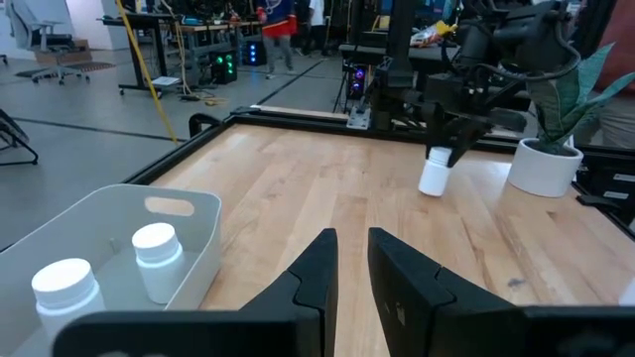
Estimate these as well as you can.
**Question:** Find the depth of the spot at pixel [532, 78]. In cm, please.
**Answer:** About 39.4 cm.

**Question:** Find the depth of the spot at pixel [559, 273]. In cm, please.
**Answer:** About 38.8 cm.

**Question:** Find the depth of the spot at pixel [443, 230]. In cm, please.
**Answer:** About 45.7 cm.

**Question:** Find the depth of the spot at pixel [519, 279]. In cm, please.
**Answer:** About 37.6 cm.

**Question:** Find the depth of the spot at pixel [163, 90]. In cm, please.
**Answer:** About 456.0 cm.

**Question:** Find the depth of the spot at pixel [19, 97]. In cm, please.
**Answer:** About 416.4 cm.

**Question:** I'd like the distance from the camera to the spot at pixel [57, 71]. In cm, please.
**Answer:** Around 488.0 cm.

